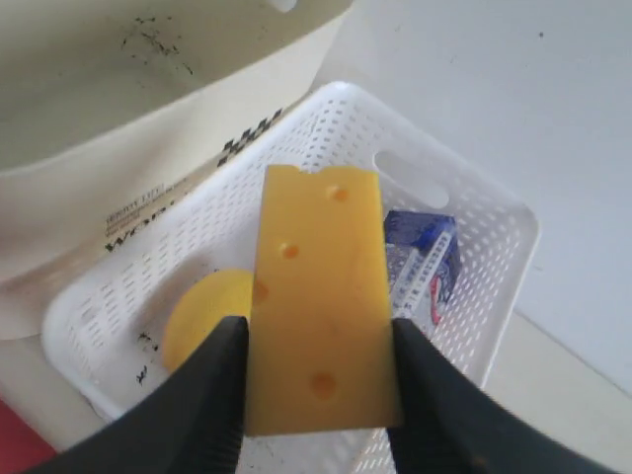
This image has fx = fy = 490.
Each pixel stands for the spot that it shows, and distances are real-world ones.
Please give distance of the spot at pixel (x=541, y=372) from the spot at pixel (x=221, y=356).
about 0.296 meters
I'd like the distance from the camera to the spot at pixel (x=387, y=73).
about 0.294 meters
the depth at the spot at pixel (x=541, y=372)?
about 0.325 meters
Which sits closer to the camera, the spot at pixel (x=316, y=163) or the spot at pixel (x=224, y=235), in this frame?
the spot at pixel (x=224, y=235)
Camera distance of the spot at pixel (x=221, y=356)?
about 0.095 meters
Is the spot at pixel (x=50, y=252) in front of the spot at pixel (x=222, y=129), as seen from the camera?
yes
